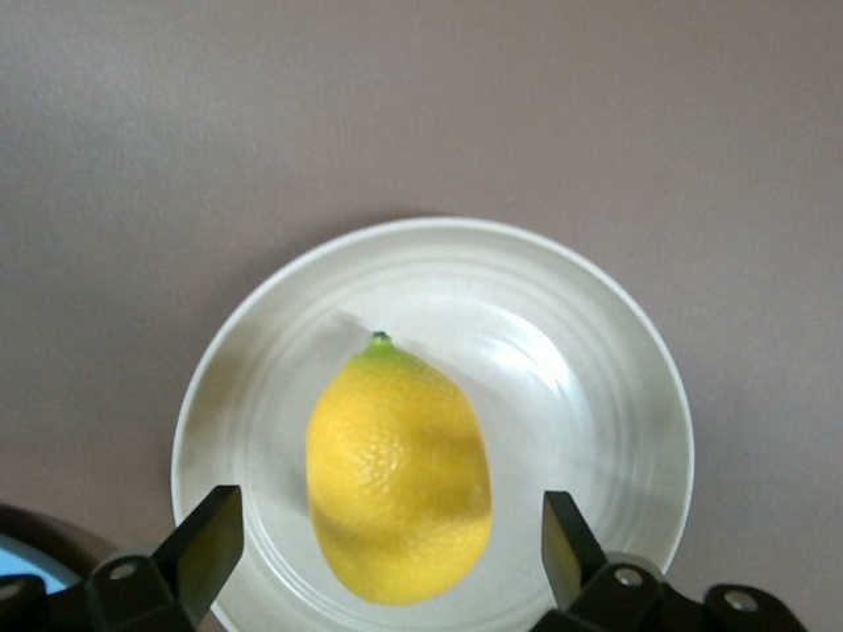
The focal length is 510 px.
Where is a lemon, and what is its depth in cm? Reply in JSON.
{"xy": [399, 493], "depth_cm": 15.8}
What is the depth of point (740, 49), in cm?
20.1
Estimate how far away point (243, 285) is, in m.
0.20
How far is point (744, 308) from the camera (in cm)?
21.6
